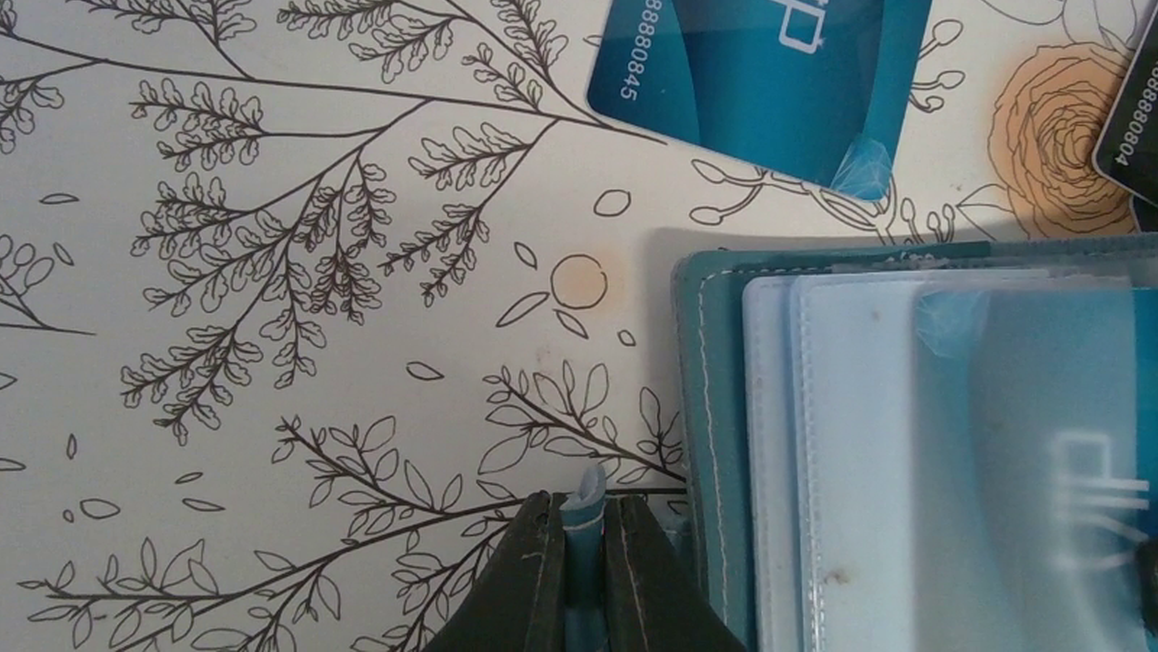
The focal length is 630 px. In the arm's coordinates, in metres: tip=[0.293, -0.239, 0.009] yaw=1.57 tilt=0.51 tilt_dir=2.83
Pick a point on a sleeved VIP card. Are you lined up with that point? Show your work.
Sleeved VIP card: at (1142, 145)
Where the gripper would land: (583, 521)
Gap right in the picture ≈ 0.102 m
Gap up in the picture ≈ 0.062 m
Picture right, in the arm's axes = (cos(yaw), sin(yaw)) = (cos(1.57), sin(1.57)) = (0.001, 1.000)
Picture up, in the arm's axes = (-sin(yaw), cos(yaw)) = (-1.000, 0.001)
Move = gap right × picture right + gap up × picture up = 0.102 × (0.001, 1.000) + 0.062 × (-1.000, 0.001) = (-0.062, 0.102) m
New position = tip + move = (0.293, -0.239) + (-0.062, 0.102) = (0.231, -0.137) m
Length of the move = √((-0.062)² + 0.102²) = 0.119 m
Lined up (within 0.02 m)? 0.119 ≥ 0.02, so no
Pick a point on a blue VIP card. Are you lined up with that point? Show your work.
Blue VIP card: at (759, 51)
Where the gripper would land: (583, 521)
Gap right in the picture ≈ 0.031 m
Gap up in the picture ≈ 0.077 m
Picture right, in the arm's axes = (cos(yaw), sin(yaw)) = (cos(1.57), sin(1.57)) = (0.001, 1.000)
Picture up, in the arm's axes = (-sin(yaw), cos(yaw)) = (-1.000, 0.001)
Move = gap right × picture right + gap up × picture up = 0.031 × (0.001, 1.000) + 0.077 × (-1.000, 0.001) = (-0.077, 0.031) m
New position = tip + move = (0.293, -0.239) + (-0.077, 0.031) = (0.216, -0.208) m
Length of the move = √((-0.077)² + 0.031²) = 0.083 m
Lined up (within 0.02 m)? 0.083 ≥ 0.02, so no
